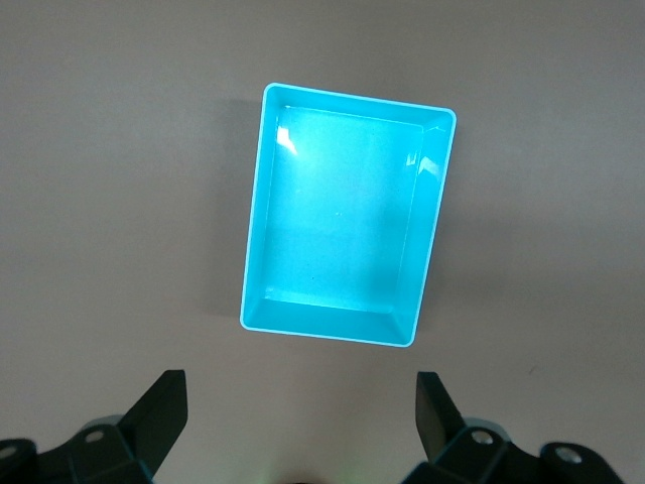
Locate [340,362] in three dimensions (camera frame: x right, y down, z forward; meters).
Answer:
(0.024, 0.195, 0.656)

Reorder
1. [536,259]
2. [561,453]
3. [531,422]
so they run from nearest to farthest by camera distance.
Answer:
[561,453] → [536,259] → [531,422]

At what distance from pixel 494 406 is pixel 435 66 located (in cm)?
57.5

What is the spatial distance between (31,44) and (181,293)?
40.8 cm

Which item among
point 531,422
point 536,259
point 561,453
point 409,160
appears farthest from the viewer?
point 531,422

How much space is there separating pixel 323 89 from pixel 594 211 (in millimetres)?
470

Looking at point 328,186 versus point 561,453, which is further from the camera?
point 328,186

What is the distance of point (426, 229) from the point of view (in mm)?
537

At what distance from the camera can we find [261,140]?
490mm

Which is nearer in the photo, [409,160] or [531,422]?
[409,160]

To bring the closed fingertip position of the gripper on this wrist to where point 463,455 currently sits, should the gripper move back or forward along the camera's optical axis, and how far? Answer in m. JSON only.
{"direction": "back", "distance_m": 0.064}

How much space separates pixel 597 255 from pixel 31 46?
910 millimetres

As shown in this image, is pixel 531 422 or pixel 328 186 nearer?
pixel 328 186

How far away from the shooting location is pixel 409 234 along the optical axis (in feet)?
1.983

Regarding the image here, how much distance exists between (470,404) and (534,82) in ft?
1.760

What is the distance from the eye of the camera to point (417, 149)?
59.2 centimetres

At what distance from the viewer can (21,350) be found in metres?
0.629

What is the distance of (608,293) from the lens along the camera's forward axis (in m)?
0.649

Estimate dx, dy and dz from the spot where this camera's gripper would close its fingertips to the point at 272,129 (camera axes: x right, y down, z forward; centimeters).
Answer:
(-6.4, -22.5, 38.1)

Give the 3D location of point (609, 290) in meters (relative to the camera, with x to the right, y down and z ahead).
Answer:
(0.475, 0.075, 0.649)

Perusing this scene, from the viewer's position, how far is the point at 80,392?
0.649 metres

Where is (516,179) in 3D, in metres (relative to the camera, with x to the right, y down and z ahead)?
(0.298, -0.104, 0.606)

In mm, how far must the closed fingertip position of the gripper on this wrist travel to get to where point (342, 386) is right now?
532

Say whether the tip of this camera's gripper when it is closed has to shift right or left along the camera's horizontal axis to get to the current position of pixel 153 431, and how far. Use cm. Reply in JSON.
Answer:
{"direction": "left", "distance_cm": 4.5}

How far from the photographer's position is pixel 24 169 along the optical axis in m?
0.575

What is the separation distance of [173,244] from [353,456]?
18.94 inches

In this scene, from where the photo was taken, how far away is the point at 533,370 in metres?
0.672
